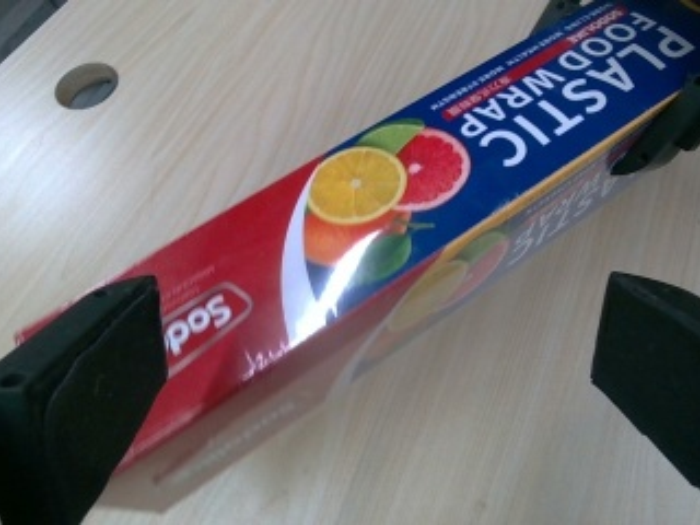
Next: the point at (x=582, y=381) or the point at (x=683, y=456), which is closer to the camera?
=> point at (x=683, y=456)
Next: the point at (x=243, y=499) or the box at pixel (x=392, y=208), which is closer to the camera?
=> box at pixel (x=392, y=208)
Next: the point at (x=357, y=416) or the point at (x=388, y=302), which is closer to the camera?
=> point at (x=388, y=302)
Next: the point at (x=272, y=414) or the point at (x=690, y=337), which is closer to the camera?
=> point at (x=690, y=337)
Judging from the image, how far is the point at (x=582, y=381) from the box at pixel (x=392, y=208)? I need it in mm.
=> 173
